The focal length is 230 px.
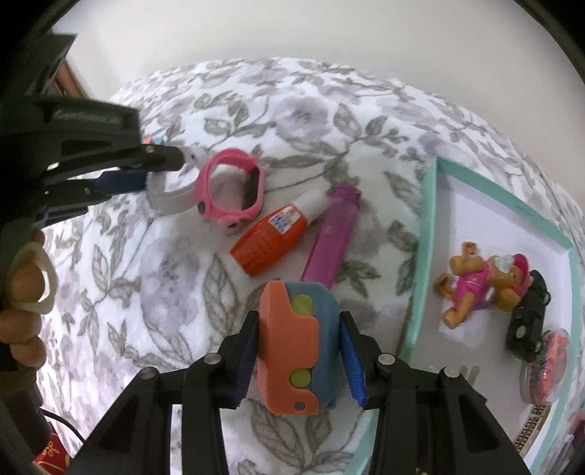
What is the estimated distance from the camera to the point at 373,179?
0.167m

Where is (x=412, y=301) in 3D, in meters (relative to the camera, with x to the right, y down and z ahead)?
(0.074, 0.028, 0.129)

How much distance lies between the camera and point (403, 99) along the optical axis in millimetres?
213

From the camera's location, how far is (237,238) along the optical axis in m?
0.157

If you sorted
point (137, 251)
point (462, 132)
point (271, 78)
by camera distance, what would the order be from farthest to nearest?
1. point (271, 78)
2. point (462, 132)
3. point (137, 251)

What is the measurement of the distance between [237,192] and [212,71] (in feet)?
1.080

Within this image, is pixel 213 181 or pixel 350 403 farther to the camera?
pixel 213 181

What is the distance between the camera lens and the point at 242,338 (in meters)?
0.093

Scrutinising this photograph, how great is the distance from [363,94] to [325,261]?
0.229 m

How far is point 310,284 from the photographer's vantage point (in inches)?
4.42

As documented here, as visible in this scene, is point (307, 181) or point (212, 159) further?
point (307, 181)

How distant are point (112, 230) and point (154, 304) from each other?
107 millimetres

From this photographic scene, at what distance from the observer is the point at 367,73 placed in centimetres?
24.1

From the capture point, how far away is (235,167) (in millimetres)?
182

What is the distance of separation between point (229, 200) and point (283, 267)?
0.235 ft

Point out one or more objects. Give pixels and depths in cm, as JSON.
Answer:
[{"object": "orange-blue block", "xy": [296, 347], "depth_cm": 9.9}, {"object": "teal tray", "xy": [426, 233], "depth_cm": 12.7}]

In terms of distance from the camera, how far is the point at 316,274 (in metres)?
0.135

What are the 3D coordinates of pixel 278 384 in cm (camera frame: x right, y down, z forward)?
(-0.8, 6.0, 9.4)
